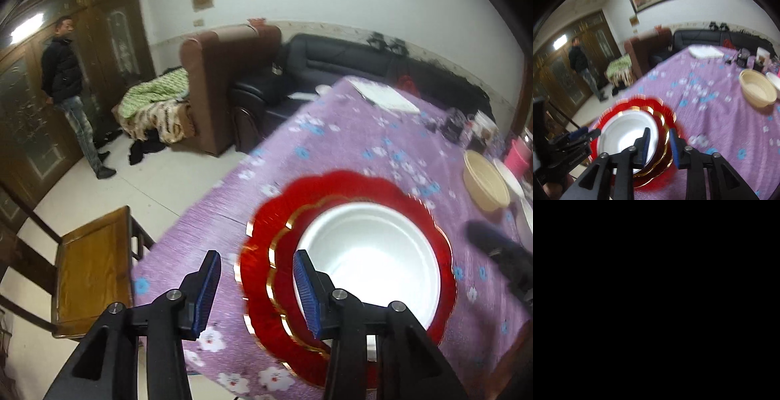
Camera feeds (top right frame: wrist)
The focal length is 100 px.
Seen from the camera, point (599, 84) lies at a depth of 8.3 feet.
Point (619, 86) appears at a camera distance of 6.5 feet.
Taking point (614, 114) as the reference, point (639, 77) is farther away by 4.1 feet.
